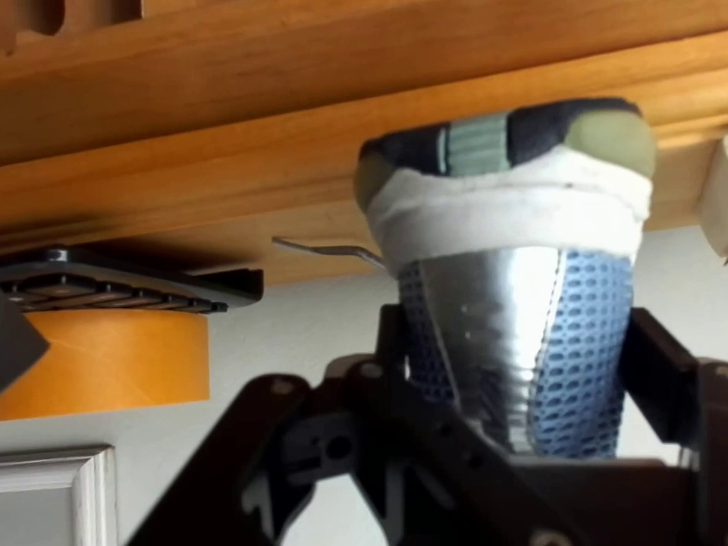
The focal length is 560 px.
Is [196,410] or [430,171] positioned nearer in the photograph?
[430,171]

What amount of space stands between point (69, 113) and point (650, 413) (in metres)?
0.232

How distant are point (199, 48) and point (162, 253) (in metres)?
0.106

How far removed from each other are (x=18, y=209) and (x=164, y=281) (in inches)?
2.39

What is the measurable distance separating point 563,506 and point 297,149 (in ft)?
0.523

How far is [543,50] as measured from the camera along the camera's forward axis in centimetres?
20.0

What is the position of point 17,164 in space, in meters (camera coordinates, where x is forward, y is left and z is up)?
(0.250, 0.146, 0.046)

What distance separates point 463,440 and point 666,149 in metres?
0.154

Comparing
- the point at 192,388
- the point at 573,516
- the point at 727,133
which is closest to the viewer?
the point at 573,516

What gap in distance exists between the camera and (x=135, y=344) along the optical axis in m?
0.282

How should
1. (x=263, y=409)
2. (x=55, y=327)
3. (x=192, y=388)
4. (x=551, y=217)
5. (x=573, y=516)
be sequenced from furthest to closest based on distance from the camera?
(x=192, y=388) > (x=55, y=327) > (x=551, y=217) > (x=263, y=409) > (x=573, y=516)

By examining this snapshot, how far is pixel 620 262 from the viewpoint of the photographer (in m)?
0.138

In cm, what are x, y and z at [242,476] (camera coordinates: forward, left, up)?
(9.0, 1.9, -3.2)

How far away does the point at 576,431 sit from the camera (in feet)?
0.449

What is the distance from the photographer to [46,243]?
0.241m

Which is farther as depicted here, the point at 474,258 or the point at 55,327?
the point at 55,327

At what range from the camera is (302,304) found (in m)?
0.480

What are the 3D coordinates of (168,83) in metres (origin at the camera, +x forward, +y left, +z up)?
(0.214, 0.072, 0.071)

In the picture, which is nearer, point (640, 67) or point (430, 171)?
point (430, 171)

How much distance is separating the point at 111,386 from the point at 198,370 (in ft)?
0.166

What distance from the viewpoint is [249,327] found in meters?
0.489

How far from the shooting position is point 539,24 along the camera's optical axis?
0.191m

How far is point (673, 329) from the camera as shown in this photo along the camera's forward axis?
41.2 centimetres
